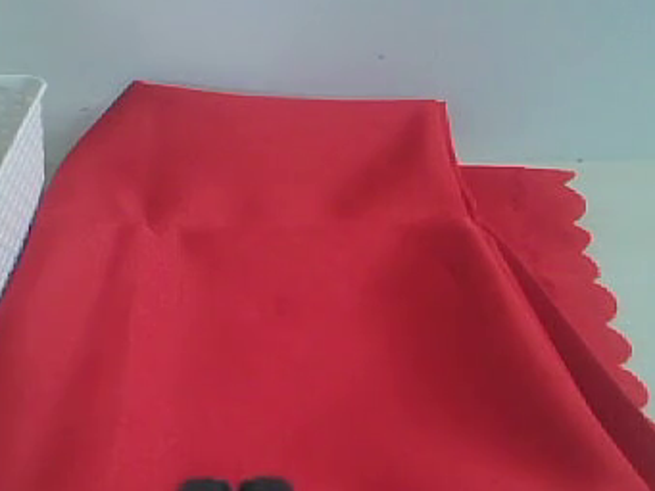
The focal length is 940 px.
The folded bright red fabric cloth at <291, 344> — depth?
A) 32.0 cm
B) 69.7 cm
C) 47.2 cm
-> C)
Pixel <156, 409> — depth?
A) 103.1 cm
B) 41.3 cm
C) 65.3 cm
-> B)
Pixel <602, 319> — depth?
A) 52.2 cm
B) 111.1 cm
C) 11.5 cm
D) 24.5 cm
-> A)
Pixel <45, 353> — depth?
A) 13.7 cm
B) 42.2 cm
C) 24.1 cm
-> B)
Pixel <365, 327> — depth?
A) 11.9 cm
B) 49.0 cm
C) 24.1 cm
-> B)
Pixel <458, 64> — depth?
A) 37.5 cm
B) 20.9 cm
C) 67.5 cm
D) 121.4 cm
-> C)
